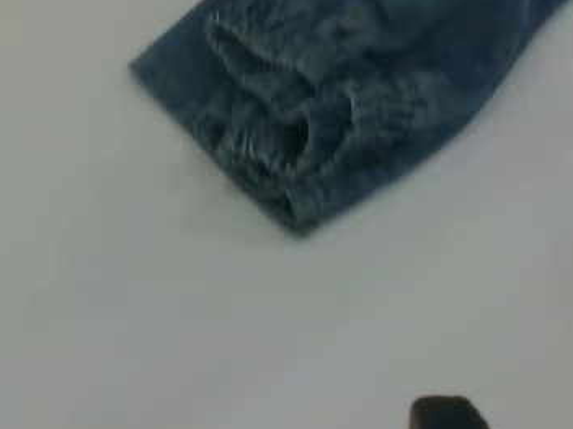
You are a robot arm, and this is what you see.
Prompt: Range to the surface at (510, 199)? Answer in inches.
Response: Roughly 23.4 in from the viewpoint.

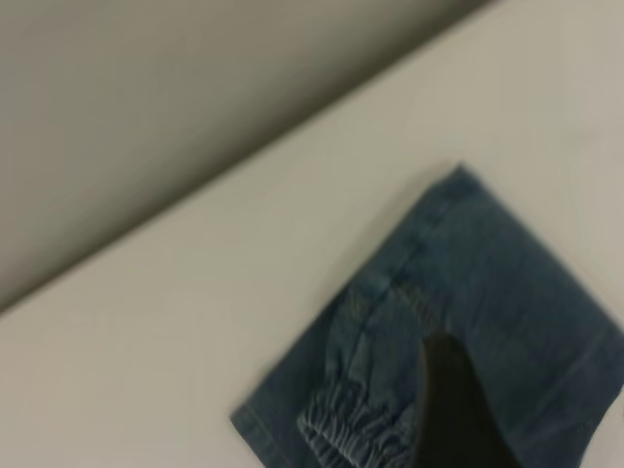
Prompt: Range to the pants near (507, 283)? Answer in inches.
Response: Roughly 16.2 in from the viewpoint.

